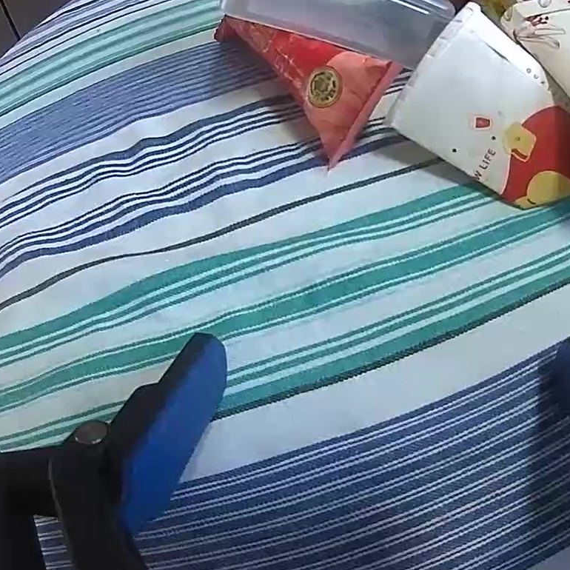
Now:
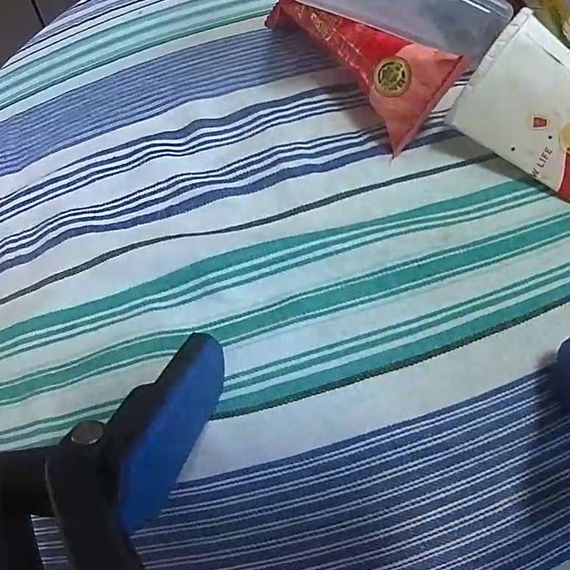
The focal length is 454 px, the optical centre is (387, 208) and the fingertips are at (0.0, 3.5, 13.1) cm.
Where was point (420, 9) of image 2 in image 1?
[356, 15]
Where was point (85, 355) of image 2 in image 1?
[40, 375]
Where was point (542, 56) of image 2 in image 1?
[485, 54]
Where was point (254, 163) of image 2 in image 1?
[194, 180]
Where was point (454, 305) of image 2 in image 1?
[388, 319]
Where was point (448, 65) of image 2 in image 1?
[378, 72]
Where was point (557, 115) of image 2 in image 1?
[501, 114]
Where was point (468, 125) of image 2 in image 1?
[410, 129]
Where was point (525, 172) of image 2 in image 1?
[468, 175]
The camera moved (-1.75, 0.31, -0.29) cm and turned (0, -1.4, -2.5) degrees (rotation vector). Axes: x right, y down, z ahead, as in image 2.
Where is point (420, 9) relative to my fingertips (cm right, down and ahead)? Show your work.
Same point in image 1: (356, 15)
Lens distortion: too large to triangulate
Depth by eye ≈ 16.4 cm
Right of the camera ≈ 1.3 cm
Down from the camera ≈ -7.7 cm
From the fingertips = (right, down, depth) − fingertips = (1.3, -7.7, 16.4) − (0.0, 3.5, 13.1) = (1.3, -11.2, 3.3) cm
Is that point where the fingertips would close? no
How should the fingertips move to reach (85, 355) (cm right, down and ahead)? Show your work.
Same point in image 1: (40, 375)
Lens distortion: too large to triangulate
Depth by eye ≈ 11.2 cm
Right of the camera ≈ -9.3 cm
Down from the camera ≈ 4.5 cm
From the fingertips = (right, down, depth) − fingertips = (-9.3, 4.5, 11.2) − (0.0, 3.5, 13.1) = (-9.3, 1.0, -1.9) cm
Is that point where the fingertips would close? no
